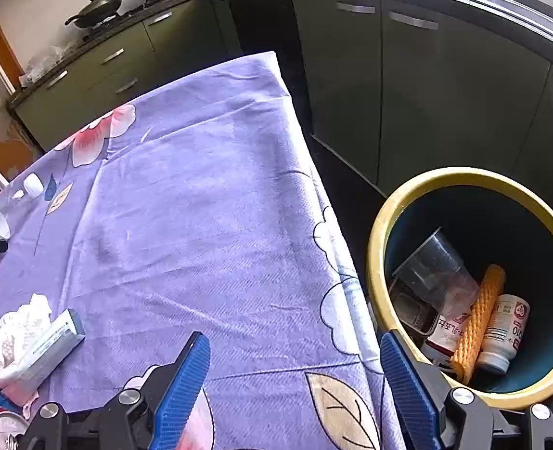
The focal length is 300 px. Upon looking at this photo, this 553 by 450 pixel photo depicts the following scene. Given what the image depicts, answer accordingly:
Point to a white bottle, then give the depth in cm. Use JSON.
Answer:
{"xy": [504, 332], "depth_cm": 23.2}

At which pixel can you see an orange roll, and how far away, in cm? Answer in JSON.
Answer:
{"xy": [480, 317], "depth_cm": 25.0}

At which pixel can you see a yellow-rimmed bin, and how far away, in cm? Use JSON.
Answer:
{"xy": [477, 178], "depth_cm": 25.5}

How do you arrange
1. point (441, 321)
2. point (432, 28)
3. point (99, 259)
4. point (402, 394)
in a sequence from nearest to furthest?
point (402, 394) → point (99, 259) → point (441, 321) → point (432, 28)

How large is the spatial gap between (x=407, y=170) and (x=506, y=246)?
598mm

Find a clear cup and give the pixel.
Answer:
(434,259)

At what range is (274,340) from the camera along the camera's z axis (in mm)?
156

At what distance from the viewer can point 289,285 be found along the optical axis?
17.4 centimetres

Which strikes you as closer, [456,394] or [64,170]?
[456,394]

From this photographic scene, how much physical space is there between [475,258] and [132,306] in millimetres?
367

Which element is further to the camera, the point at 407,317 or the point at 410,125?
the point at 410,125

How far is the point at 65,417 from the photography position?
2.25 inches

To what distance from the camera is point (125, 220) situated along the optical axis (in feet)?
0.80

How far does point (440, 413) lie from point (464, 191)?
0.895 feet

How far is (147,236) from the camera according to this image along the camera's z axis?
0.23 metres

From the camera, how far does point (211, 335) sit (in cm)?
16.6

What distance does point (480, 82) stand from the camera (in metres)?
0.43

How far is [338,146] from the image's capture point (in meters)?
1.16

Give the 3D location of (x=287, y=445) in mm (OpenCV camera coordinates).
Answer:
(4, 110, 120)

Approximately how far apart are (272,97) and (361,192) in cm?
85.9

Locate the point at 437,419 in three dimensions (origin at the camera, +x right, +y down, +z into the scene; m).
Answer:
(0.043, 0.051, 0.058)
